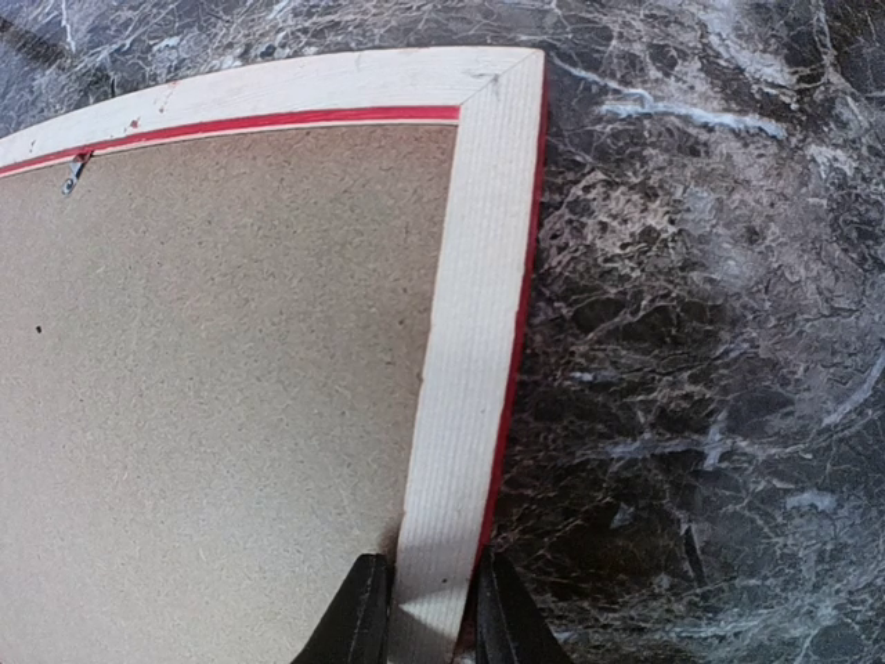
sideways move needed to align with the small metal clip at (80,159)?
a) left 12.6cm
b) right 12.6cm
a
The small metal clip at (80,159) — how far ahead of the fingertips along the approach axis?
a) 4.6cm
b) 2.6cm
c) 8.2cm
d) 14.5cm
c
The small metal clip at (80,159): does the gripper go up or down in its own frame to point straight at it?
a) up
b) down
a
